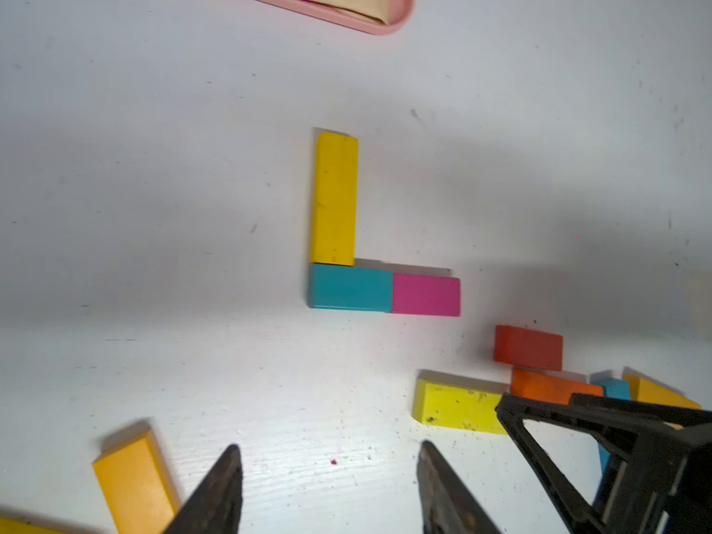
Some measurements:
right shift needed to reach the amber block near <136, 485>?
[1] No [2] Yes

1

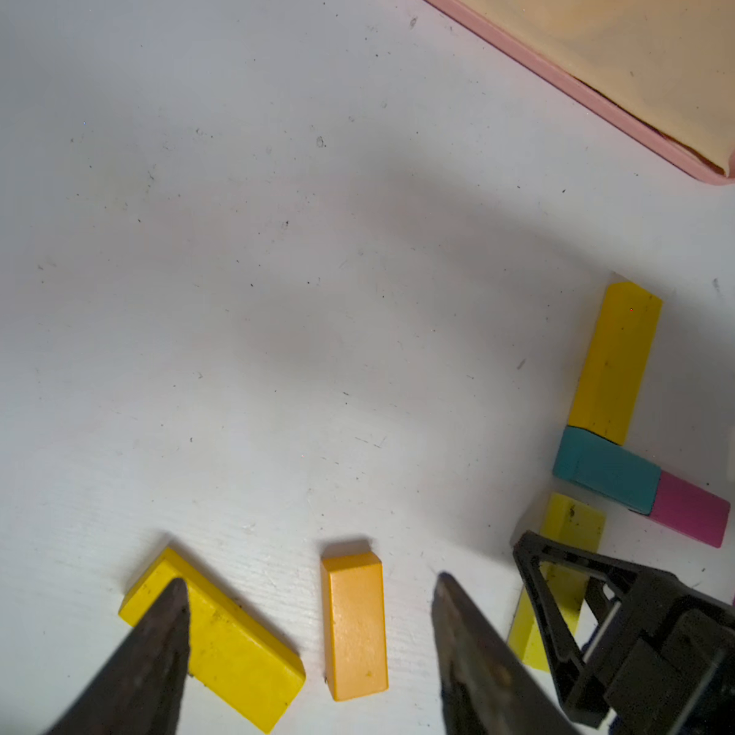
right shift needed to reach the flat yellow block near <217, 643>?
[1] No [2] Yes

1

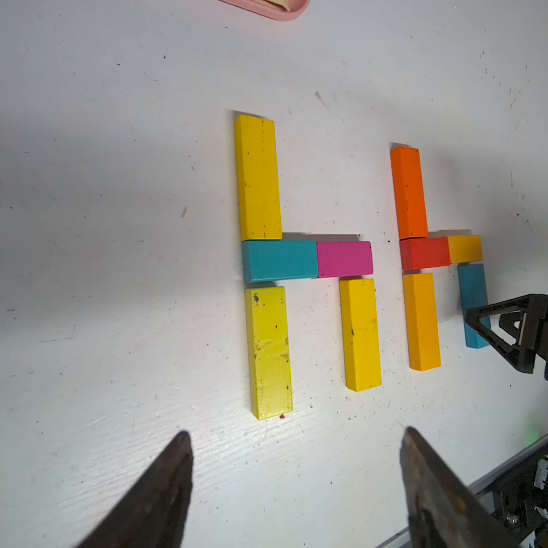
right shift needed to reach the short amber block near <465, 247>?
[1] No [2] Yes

2

